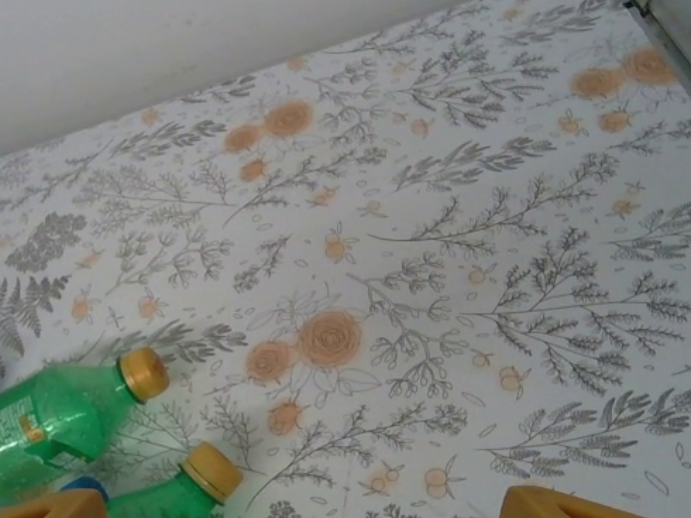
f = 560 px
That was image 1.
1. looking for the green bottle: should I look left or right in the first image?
Left.
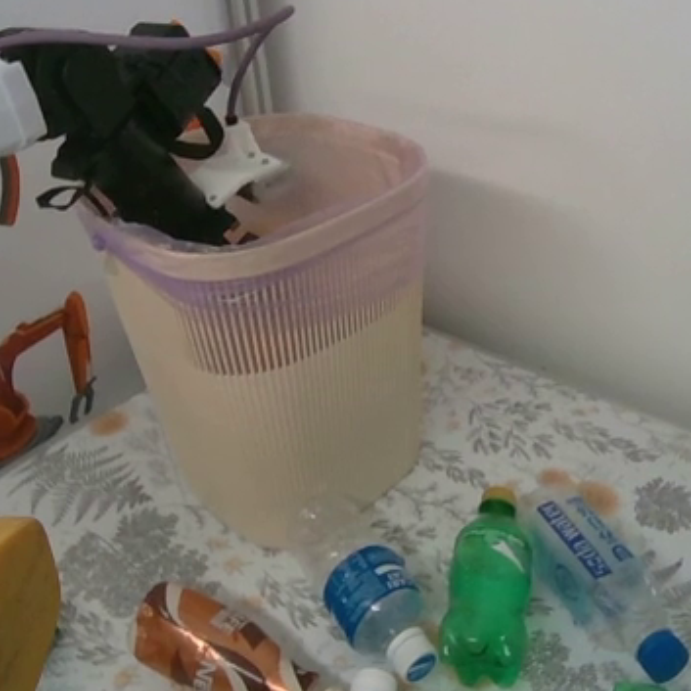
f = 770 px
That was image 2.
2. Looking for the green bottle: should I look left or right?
Right.
